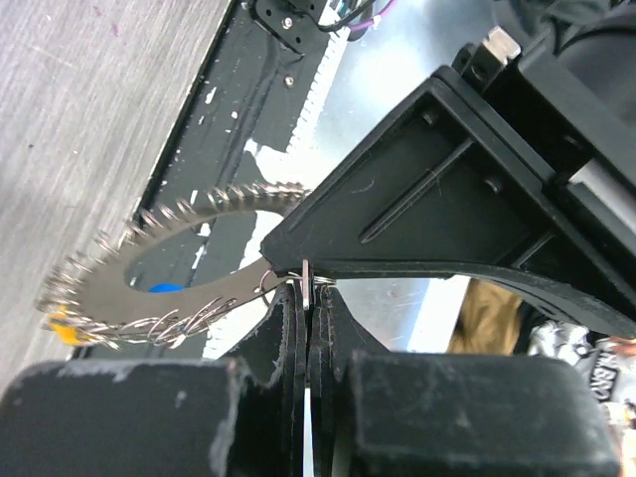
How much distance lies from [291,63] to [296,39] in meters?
0.024

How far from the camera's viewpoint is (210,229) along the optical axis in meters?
0.377

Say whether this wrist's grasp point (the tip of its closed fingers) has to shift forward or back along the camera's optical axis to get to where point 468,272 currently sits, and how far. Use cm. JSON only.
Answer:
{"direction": "back", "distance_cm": 2.5}

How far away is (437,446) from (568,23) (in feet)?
2.645

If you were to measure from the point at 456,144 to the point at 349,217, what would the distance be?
0.042 m

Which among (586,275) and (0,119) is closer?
(586,275)

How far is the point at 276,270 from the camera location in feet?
0.472

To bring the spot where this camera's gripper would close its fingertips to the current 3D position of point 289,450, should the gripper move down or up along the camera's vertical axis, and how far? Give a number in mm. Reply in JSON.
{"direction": "down", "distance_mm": 18}

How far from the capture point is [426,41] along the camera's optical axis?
545 mm

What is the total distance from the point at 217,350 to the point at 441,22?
0.537 metres

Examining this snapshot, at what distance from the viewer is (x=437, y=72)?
4.70 inches

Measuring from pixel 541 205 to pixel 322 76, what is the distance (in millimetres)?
371

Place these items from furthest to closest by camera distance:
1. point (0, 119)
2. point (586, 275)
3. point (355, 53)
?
1. point (355, 53)
2. point (0, 119)
3. point (586, 275)

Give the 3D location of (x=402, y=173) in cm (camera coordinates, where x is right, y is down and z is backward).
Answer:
(2.8, -2.2, -13.0)

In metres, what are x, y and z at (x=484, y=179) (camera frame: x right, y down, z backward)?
(0.053, -0.020, -0.124)

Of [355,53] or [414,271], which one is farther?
[355,53]

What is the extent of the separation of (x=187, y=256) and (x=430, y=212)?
28.7cm

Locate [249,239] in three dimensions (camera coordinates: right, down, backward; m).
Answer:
(-0.072, -0.001, -0.407)

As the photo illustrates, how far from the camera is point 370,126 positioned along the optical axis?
0.499 meters

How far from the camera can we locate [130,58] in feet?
1.013

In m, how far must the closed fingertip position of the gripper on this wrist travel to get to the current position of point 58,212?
0.246

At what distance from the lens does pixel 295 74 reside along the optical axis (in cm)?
41.1

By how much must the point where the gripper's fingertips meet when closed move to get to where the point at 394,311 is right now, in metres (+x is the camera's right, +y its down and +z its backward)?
(0.118, 0.090, -0.448)

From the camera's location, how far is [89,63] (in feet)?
0.957

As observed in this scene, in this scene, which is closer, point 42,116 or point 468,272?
point 468,272

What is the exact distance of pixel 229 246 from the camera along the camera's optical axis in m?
0.392

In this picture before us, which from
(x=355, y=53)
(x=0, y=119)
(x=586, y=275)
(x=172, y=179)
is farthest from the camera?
(x=355, y=53)
